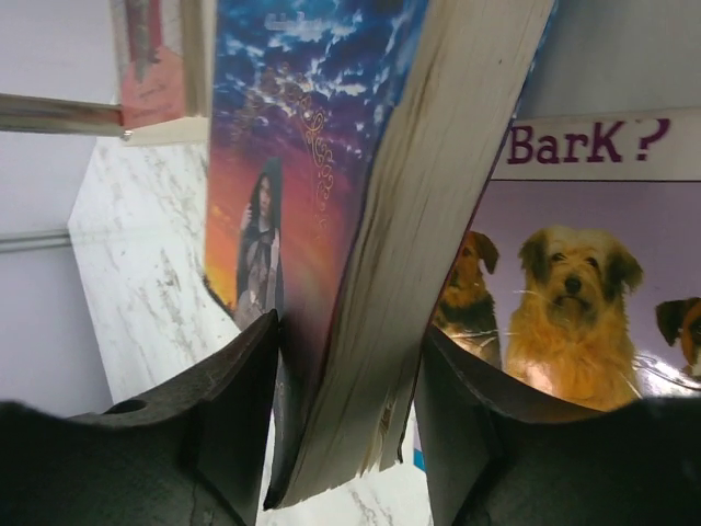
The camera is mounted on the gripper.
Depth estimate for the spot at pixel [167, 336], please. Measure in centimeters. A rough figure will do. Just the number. 53
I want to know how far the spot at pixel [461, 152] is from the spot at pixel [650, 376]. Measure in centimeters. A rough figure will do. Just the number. 11
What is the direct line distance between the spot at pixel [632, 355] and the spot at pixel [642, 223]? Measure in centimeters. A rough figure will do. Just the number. 5
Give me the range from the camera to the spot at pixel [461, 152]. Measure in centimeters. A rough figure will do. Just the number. 10
